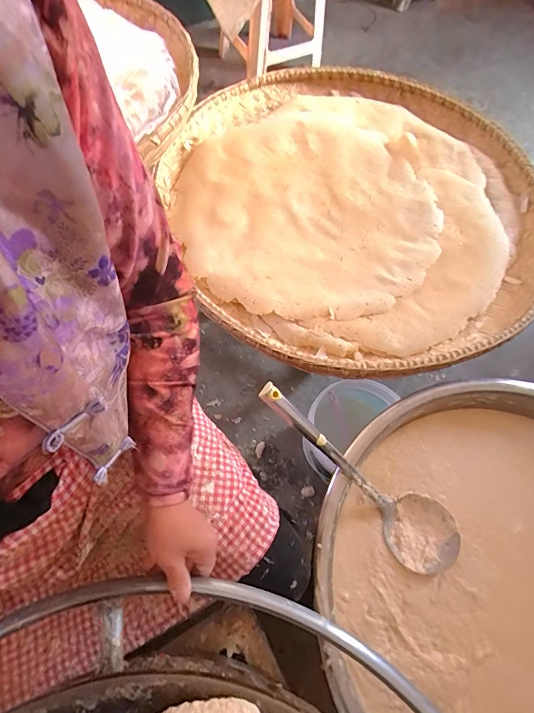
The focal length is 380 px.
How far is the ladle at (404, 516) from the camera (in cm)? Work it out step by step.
Opposite edges: (271, 382), (435, 575)
Physical size ≈ 36.7 cm
Size in pixels = √((435 - 271)² + (575 - 382)²) = 253 px
Depth = focal length × physical size / size in pixels = 380 × 36.7 / 253 = 55.1 cm
